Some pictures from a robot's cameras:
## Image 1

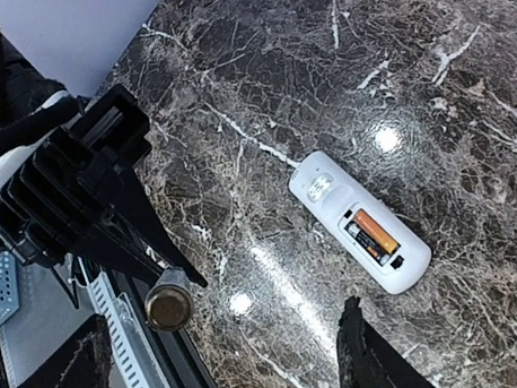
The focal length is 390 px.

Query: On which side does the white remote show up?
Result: right
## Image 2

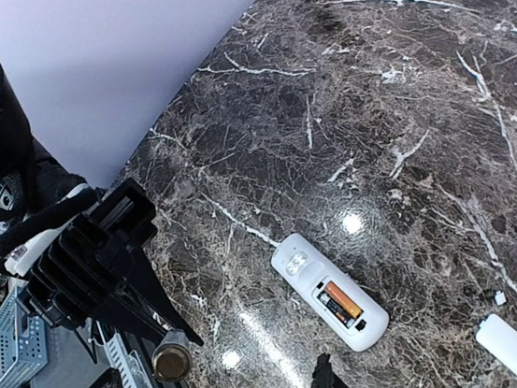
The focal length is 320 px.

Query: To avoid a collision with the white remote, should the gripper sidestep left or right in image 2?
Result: left
